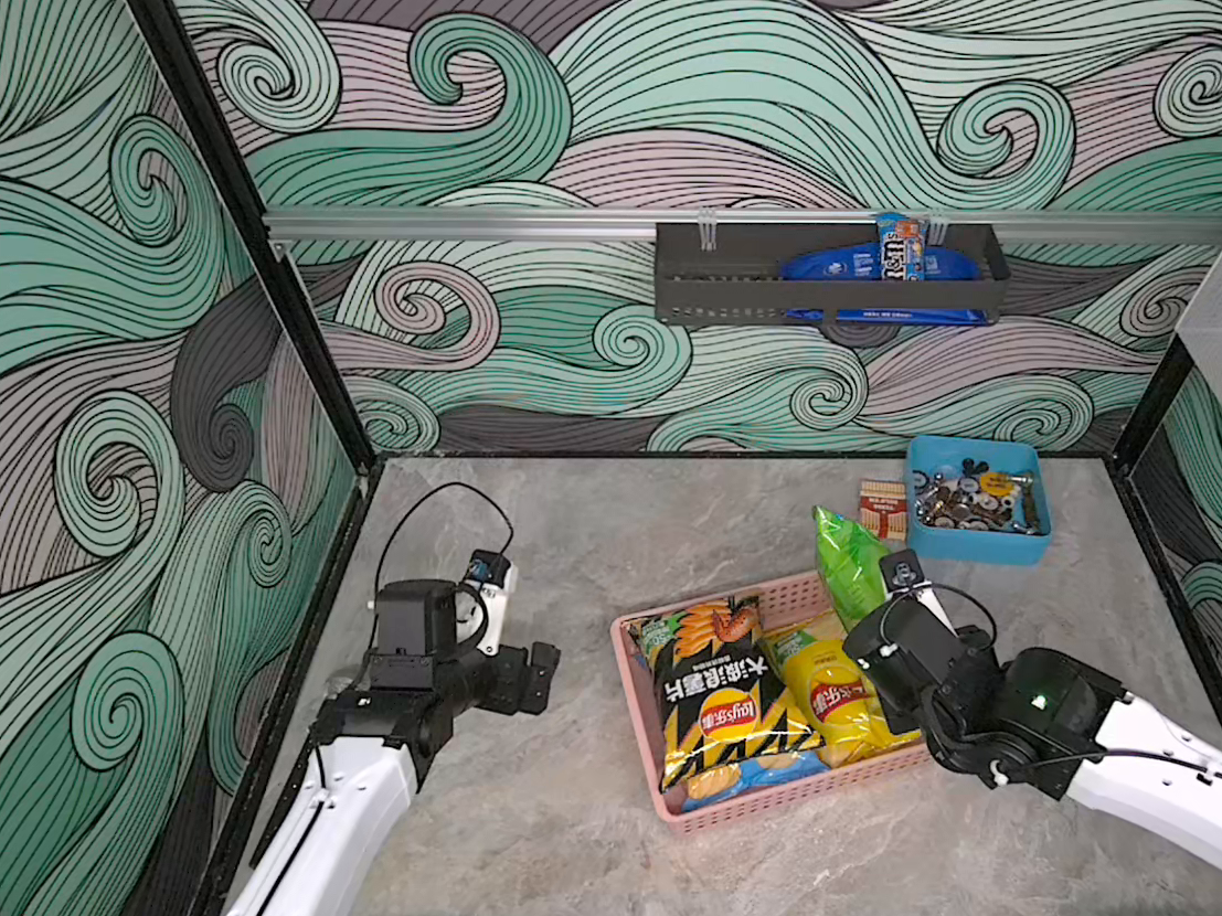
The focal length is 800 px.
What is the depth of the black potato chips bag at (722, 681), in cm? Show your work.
Real size: about 18.2 cm
Endpoints: (703, 602), (741, 760)
Apparent size = sqrt((741 - 703)^2 + (760 - 602)^2) = 163 px
Distance = focal length * real size / apparent size = 800 * 18.2 / 163 = 89.3 cm
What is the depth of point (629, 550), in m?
1.12
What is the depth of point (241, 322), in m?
0.97
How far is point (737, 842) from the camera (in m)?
0.86
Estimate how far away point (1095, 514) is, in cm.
117.2
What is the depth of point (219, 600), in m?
0.92
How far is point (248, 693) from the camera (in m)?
0.98
